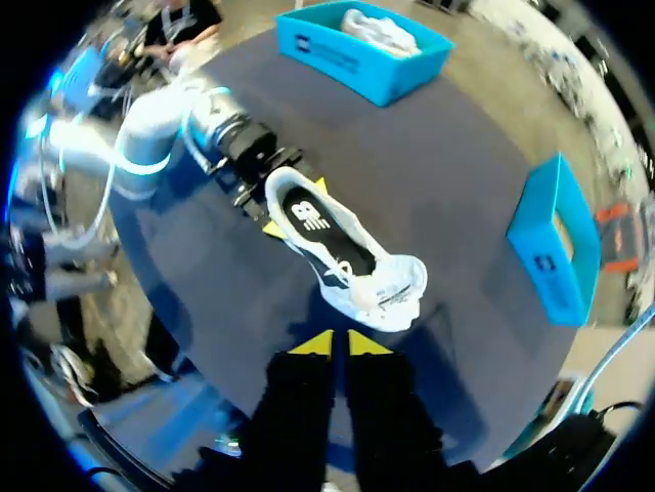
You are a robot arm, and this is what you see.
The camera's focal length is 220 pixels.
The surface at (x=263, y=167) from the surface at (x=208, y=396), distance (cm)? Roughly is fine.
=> 72 centimetres
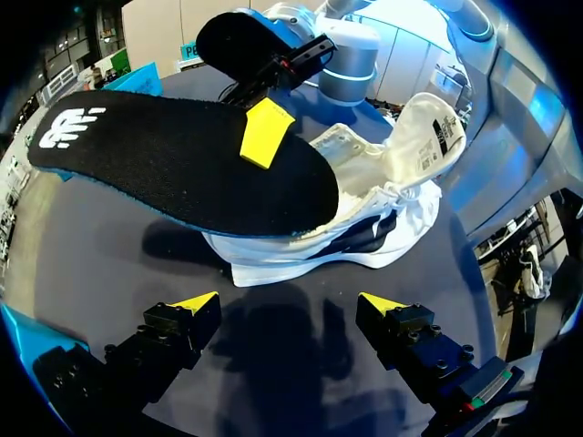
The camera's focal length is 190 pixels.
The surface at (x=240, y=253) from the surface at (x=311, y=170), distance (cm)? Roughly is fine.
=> 8 centimetres
